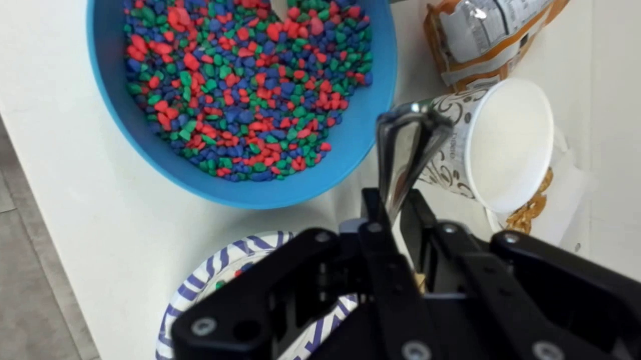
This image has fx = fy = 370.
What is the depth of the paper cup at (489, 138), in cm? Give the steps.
True span ≈ 7.5 cm
Edges: (480, 203), (497, 83)
Span in the image = √((497 - 480)² + (203 - 83)²) = 121 px
Distance from the camera = focal length · true span / span in the image = 370 · 7.5 / 121 = 22.9 cm
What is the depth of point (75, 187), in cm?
22.6
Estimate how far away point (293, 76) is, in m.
0.24
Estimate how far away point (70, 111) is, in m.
0.22
